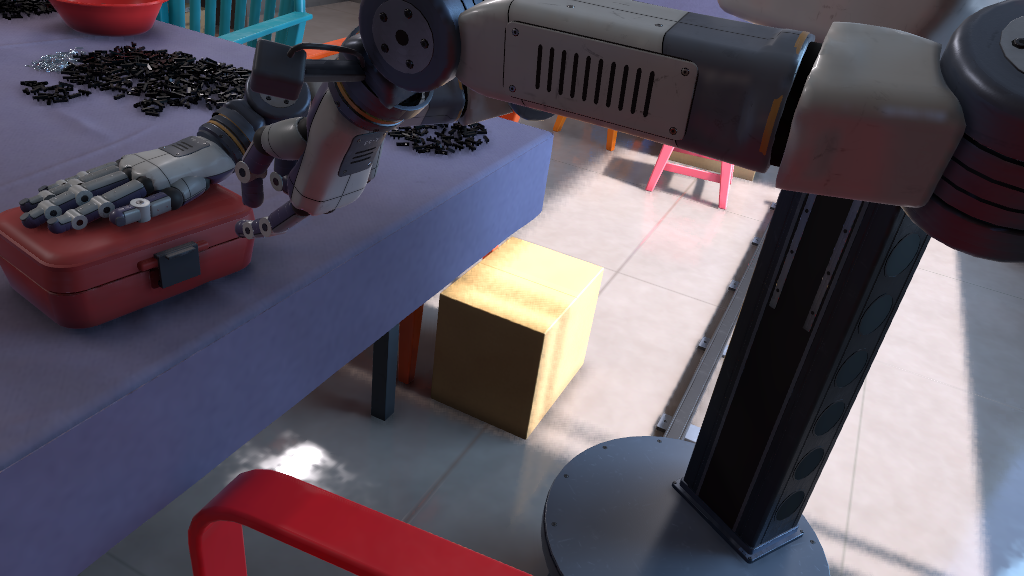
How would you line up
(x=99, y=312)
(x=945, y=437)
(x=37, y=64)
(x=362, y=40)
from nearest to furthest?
(x=362, y=40), (x=99, y=312), (x=37, y=64), (x=945, y=437)

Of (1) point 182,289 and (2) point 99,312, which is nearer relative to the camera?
(2) point 99,312

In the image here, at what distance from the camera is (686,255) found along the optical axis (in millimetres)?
2622

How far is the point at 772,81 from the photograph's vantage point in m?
0.345

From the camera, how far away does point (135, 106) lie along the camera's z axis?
113.9 centimetres

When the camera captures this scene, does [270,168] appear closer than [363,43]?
No

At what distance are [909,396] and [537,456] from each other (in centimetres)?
111.7

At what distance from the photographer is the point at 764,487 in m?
1.093

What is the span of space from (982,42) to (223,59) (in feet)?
4.519

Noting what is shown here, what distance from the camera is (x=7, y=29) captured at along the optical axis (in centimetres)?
141.1

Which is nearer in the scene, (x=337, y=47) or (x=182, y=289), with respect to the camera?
(x=337, y=47)

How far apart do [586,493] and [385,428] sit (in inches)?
23.95

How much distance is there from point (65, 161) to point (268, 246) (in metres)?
0.347

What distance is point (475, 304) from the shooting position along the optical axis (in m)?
1.603

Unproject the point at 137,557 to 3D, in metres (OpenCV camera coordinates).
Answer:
(-0.665, 0.479, 1.307)

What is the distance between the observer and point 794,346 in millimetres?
1001

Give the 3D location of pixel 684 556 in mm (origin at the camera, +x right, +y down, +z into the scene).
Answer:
(266, 413, 1133)

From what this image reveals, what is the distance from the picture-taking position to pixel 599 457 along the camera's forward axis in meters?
1.298

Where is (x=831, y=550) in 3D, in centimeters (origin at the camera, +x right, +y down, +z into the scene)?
(66.2, 54.4, 152.4)

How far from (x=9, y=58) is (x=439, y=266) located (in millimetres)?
873

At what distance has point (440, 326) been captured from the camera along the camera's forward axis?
1.664 metres

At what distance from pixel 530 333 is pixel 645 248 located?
3.879 feet

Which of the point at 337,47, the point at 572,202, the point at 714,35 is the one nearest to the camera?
the point at 714,35
